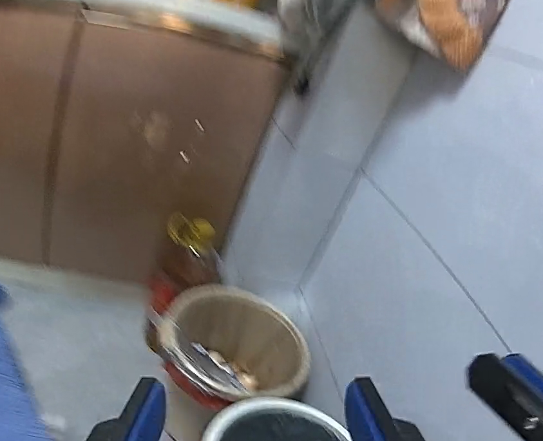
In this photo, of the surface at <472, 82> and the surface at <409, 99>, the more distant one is the surface at <409, 99>.
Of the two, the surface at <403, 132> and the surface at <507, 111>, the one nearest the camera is the surface at <507, 111>.
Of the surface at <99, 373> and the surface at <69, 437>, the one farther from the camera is the surface at <99, 373>.
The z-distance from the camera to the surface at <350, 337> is 64.5 cm.
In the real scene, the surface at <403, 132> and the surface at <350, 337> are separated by 36.2 cm, point to point.
